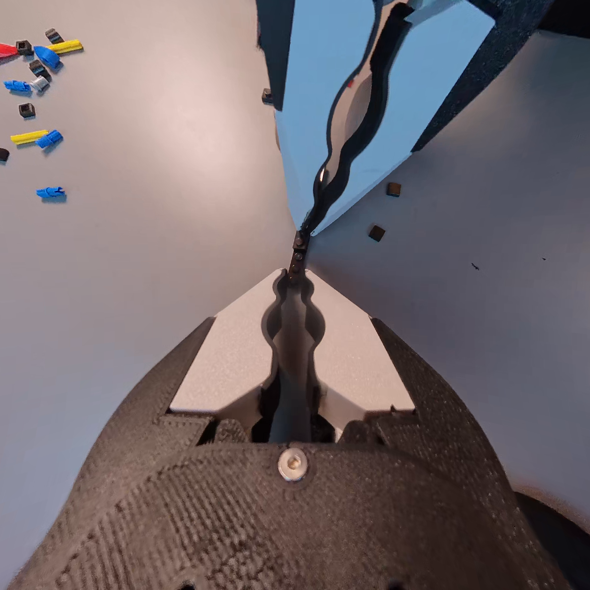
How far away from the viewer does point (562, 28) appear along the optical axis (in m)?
0.189

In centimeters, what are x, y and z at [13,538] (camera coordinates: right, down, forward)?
(-14.6, 12.6, 12.8)

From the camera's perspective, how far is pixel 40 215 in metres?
0.159

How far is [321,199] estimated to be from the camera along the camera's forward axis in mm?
133

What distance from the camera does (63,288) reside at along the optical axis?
0.151 metres

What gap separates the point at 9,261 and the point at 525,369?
0.321 meters

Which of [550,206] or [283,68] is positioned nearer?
[283,68]

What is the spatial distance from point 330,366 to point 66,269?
0.576 feet

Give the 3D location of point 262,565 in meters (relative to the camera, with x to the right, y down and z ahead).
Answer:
(-0.005, 0.042, 0.038)

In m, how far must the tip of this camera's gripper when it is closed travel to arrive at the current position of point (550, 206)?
0.178

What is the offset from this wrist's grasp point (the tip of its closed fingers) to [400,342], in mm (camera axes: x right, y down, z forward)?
(36, 31, -68)

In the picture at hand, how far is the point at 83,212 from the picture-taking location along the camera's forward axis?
6.31 inches

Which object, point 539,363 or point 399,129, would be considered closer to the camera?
point 399,129

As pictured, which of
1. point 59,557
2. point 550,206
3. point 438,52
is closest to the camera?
point 59,557

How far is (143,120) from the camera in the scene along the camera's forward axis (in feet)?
0.568

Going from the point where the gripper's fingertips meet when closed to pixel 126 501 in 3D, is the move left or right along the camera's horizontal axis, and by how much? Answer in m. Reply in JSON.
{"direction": "left", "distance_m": 0.030}

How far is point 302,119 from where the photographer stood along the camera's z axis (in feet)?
0.314

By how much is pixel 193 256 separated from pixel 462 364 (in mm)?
177

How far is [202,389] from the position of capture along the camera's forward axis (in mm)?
69

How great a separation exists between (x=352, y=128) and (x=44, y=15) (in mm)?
248

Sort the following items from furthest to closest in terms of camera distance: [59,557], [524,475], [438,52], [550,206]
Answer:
[550,206] → [524,475] → [438,52] → [59,557]

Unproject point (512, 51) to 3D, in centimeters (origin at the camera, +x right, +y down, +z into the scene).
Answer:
(7.3, -8.1, 8.3)

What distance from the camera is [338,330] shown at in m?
0.090

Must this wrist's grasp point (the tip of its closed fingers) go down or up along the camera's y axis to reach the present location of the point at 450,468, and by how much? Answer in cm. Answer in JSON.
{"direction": "down", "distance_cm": 5.2}

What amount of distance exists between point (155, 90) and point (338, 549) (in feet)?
0.840

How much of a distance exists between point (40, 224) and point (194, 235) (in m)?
0.099

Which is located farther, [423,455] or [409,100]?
[409,100]
